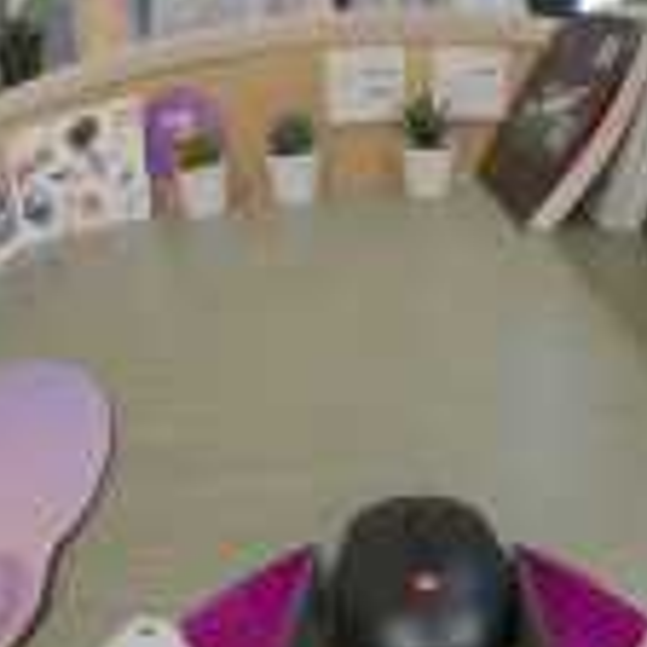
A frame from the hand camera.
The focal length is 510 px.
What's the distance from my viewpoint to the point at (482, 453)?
24.1 cm
